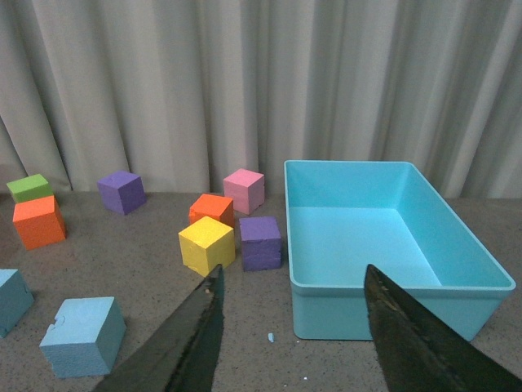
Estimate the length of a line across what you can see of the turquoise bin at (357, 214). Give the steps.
Physical size ≈ 27.6 cm
Edges: (289, 250), (487, 250)
Size in pixels = 487 - 289 = 198 px
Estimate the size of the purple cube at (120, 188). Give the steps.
Physical size ≈ 9.1 cm
Edges: (115, 172), (129, 213)
Size in pixels = √((129 - 115)² + (213 - 172)²) = 43 px
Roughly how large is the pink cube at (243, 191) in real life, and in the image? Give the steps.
Physical size ≈ 9.1 cm
Edges: (243, 169), (243, 212)
Size in pixels = 212 - 169 = 43 px
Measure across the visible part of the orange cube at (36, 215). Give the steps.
Physical size ≈ 8.2 cm
Edges: (32, 200), (44, 244)
Size in pixels = √((44 - 32)² + (244 - 200)²) = 46 px
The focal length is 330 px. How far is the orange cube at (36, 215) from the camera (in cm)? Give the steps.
Depth = focal length · physical size / size in pixels = 330 · 8.2 / 46 = 58.8 cm
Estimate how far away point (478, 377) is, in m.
0.063
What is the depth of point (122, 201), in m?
0.633
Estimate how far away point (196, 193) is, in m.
0.716
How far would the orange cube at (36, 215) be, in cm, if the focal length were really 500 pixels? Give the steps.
Depth = focal length · physical size / size in pixels = 500 · 8.2 / 46 = 89.1 cm
